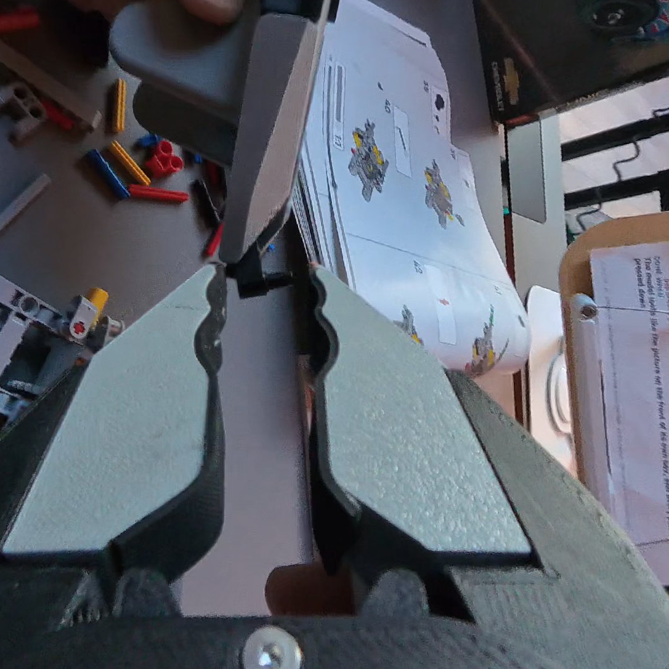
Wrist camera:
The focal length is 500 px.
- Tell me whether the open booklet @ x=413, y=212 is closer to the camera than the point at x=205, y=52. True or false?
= false
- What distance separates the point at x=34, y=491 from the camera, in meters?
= 0.066
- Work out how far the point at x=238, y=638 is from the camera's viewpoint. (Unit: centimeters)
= 5.2
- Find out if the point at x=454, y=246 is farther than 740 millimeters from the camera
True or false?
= false
